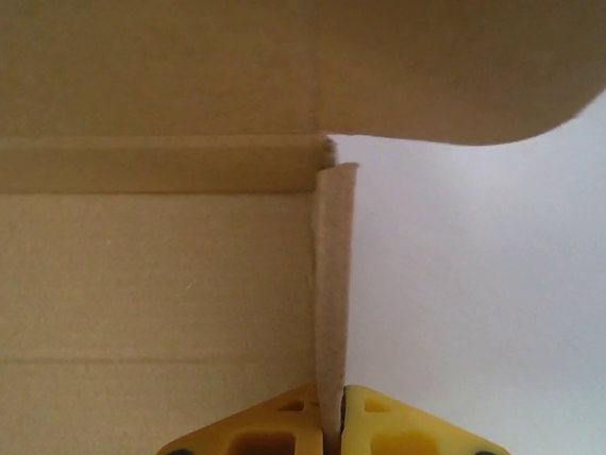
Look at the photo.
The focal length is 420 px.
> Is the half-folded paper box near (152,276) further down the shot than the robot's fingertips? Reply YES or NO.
NO
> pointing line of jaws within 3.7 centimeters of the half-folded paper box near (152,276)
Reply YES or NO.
NO
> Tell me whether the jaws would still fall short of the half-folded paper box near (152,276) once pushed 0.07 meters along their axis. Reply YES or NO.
NO
